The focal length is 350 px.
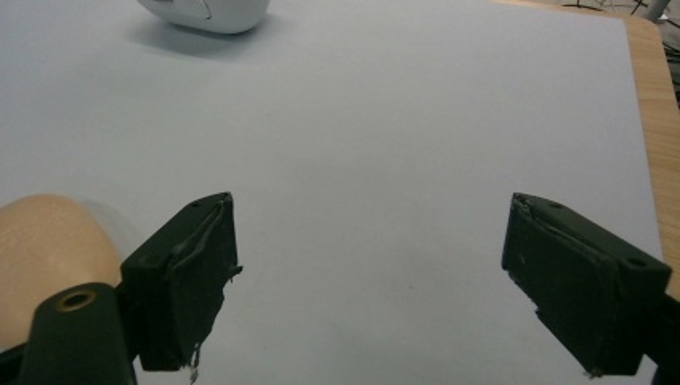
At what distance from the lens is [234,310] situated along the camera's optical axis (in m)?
0.167

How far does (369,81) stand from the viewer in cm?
27.8

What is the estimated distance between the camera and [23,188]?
21.8 centimetres

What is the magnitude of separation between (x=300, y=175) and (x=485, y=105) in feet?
0.485

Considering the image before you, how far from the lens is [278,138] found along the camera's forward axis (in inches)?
9.42

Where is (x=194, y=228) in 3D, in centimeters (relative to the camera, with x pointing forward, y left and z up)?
(7.7, 3.2, -0.8)

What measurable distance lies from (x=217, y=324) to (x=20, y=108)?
25.2 centimetres

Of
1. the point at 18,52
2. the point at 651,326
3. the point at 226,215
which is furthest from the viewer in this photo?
the point at 18,52

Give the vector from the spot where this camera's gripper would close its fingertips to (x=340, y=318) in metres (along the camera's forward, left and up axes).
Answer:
(0.052, 0.008, -0.053)

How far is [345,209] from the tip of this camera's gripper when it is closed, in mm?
90

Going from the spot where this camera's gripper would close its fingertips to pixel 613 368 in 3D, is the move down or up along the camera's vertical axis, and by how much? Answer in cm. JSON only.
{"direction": "down", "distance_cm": 2.8}

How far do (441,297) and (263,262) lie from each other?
9.2 centimetres

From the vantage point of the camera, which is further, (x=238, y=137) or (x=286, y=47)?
(x=286, y=47)

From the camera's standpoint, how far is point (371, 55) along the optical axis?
11.83 inches

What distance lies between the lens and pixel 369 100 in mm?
263

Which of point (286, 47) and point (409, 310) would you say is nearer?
point (409, 310)

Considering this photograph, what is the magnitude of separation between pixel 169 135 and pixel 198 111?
29mm

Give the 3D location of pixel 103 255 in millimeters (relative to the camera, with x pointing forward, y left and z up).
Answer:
(166, 113, -31)

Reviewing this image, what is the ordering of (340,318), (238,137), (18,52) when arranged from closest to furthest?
(340,318) → (238,137) → (18,52)

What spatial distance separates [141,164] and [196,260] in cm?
18.7

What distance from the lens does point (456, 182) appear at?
0.214 metres

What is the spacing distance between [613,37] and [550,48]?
6.5 cm

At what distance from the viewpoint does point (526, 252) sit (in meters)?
0.086

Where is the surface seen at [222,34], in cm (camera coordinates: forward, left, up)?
(32.8, 11.1, 14.9)

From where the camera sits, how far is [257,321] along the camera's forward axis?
16.4 centimetres

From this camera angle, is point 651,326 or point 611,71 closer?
point 651,326

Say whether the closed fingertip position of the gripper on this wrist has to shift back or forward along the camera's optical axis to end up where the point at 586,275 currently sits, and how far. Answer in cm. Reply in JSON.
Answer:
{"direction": "back", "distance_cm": 4.4}
